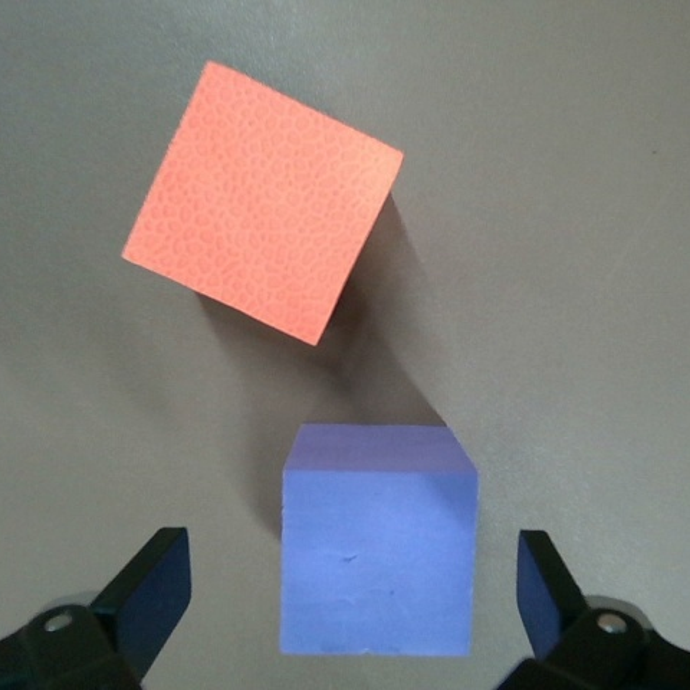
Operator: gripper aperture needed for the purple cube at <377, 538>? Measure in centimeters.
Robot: 5.9 centimeters.
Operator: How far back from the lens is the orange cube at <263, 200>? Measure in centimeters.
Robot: 15.4 centimeters.
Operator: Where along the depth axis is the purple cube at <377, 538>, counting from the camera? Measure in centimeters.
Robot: 17.1 centimeters.
